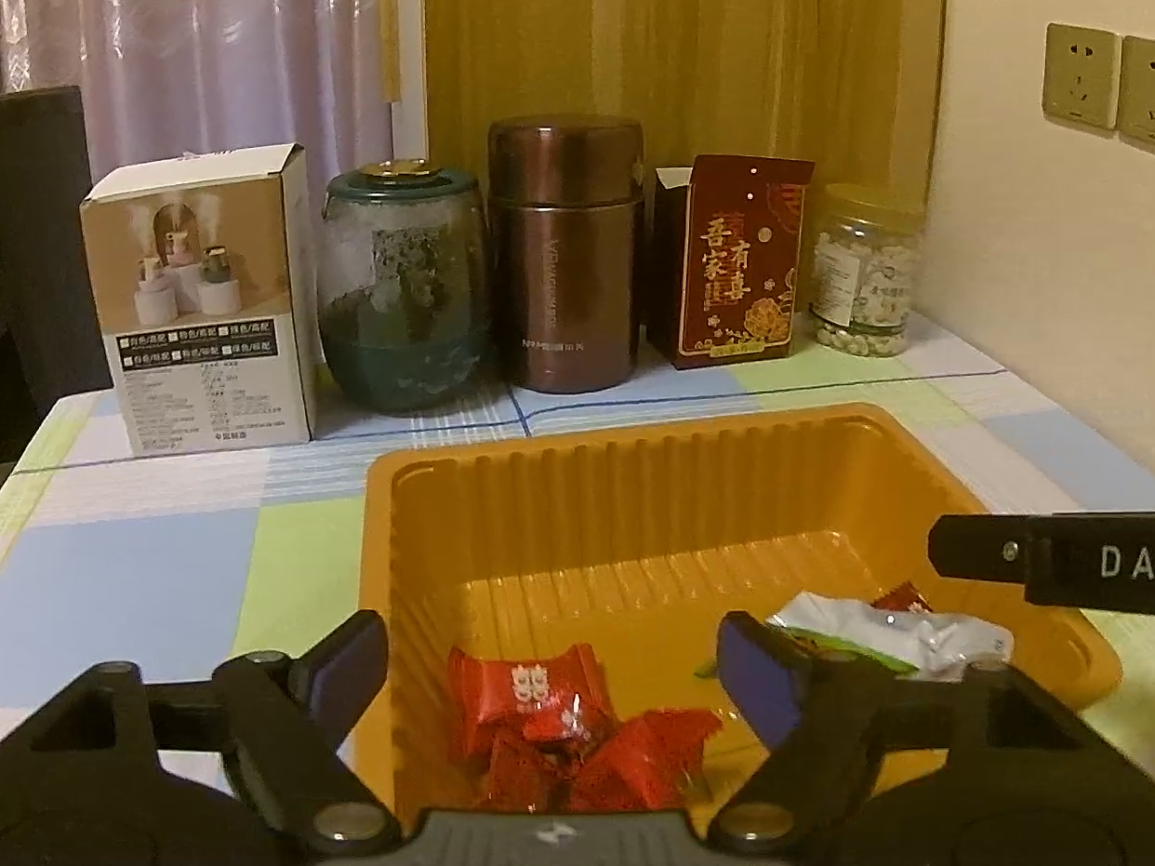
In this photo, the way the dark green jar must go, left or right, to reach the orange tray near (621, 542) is right.
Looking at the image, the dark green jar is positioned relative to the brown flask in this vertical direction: down.
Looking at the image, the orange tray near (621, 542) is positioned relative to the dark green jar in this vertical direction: down.
